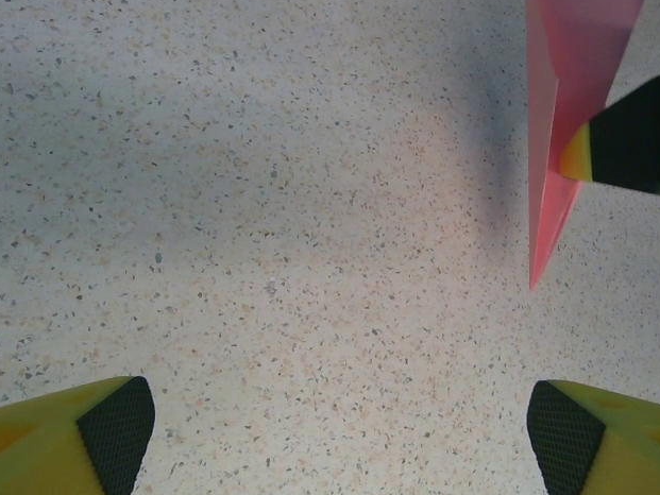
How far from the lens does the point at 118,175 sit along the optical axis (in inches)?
8.80

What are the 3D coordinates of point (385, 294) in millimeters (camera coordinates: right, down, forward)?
(36, 31, 272)

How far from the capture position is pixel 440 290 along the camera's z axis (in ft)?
0.956

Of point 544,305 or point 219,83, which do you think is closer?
point 219,83

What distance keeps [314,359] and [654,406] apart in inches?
7.39

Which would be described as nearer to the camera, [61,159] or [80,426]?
[80,426]

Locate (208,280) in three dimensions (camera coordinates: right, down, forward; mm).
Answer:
(-67, 19, 230)

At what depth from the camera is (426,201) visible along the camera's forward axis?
0.996 feet

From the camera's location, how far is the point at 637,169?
0.211m

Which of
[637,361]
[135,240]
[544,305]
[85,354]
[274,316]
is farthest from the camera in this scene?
[637,361]

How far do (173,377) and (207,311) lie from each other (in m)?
0.037

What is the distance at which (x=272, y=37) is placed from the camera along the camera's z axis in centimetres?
28.1

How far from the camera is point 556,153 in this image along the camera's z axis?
263mm

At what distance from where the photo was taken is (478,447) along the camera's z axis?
27.6cm

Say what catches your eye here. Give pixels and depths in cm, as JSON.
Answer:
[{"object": "plane", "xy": [552, 142], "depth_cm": 26.2}]

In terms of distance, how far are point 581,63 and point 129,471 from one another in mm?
311

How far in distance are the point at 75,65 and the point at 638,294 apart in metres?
0.478

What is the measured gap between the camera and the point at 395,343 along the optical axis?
0.879ft
